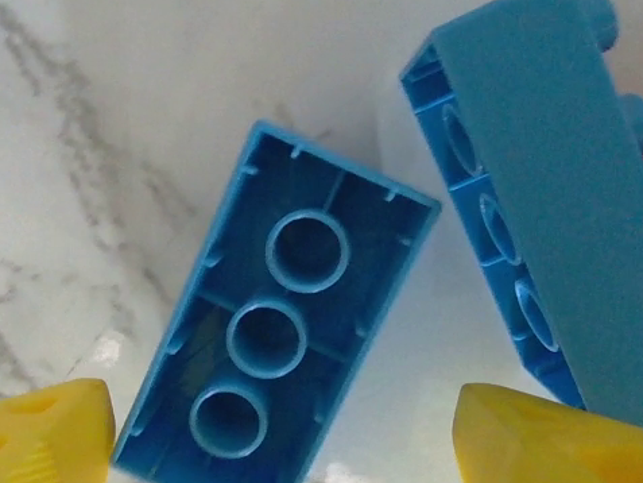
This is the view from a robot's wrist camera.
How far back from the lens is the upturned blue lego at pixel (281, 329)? 93 millimeters
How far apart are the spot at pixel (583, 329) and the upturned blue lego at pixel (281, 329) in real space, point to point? 47 millimeters
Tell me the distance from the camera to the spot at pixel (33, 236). 106 millimeters
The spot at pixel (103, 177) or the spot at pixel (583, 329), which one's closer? the spot at pixel (583, 329)
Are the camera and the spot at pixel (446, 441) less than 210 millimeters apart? yep
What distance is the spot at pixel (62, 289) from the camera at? 108 millimeters
